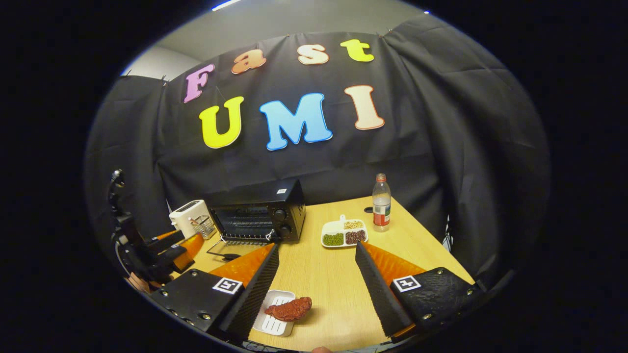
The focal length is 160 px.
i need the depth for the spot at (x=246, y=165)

0.775 metres

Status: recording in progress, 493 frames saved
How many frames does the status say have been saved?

The status says 493 frames have been saved.

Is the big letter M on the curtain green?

No, the M is blue.

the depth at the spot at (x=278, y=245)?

0.485 metres

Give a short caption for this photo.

Gripper over a table with food and an oven

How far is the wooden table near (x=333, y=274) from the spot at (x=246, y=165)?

0.701 metres

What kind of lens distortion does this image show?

Round fisheye distortion with dark corners

